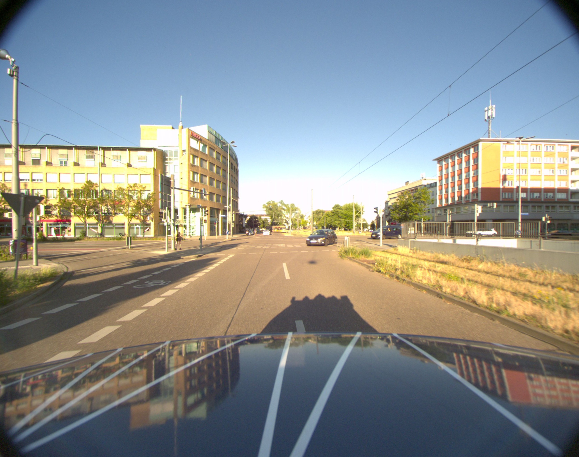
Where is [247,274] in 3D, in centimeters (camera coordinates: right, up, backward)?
(-164, -166, -779)

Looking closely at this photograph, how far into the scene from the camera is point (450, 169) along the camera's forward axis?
184 feet

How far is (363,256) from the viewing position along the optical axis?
9194 millimetres

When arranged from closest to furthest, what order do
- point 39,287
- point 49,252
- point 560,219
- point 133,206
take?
point 39,287 < point 49,252 < point 133,206 < point 560,219

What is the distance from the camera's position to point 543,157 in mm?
48668

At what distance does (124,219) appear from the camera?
4468 centimetres

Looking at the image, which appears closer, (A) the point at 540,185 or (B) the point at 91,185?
(B) the point at 91,185

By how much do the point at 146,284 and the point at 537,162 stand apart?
78472mm

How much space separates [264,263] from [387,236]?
2059cm

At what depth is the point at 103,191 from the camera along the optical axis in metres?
44.7

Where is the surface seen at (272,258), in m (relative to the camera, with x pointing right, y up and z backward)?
(-1.05, -1.59, -11.53)

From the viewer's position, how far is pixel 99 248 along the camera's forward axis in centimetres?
1999

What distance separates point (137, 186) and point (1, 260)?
106ft

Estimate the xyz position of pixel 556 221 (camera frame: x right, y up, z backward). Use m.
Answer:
(64.06, 2.33, -48.93)

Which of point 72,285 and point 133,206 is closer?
point 72,285

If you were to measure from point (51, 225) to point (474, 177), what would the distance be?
319 ft

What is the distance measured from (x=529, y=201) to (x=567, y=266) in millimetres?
64680

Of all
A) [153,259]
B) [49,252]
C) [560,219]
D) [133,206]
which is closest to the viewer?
[153,259]

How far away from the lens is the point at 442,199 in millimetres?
59170

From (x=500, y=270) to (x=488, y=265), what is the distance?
2.55 ft

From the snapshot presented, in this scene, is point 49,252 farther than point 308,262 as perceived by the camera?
Yes

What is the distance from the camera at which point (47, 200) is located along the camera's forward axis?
41.0 m

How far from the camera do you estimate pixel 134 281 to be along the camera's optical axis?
7306 mm
